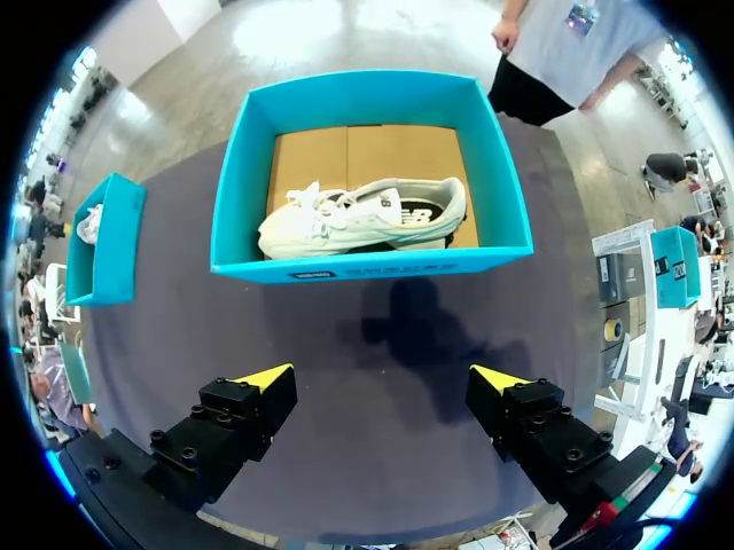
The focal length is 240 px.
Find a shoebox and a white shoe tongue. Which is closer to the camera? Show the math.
Shoebox: at (345, 131), depth ≈ 38.4 cm
White shoe tongue: at (383, 205), depth ≈ 27.8 cm
Compare the depths: 27.8 < 38.4
Answer: white shoe tongue
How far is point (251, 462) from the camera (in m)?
0.327
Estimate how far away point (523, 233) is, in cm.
24.5
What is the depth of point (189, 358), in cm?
34.2
